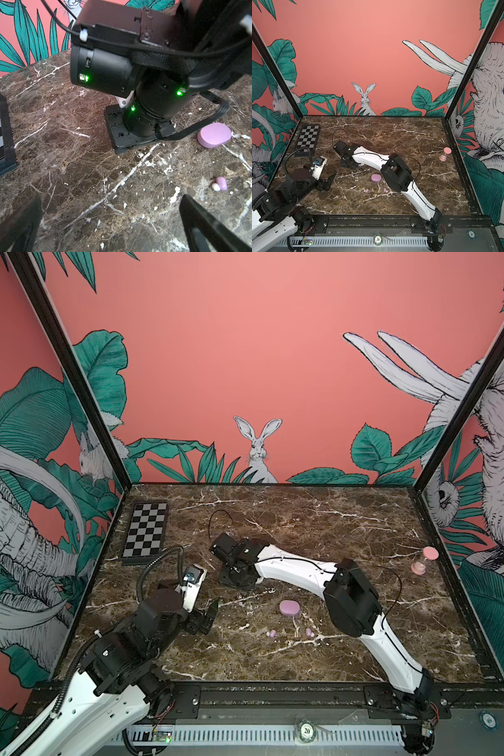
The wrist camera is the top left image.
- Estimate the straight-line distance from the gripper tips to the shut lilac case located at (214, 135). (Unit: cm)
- 28.4 cm
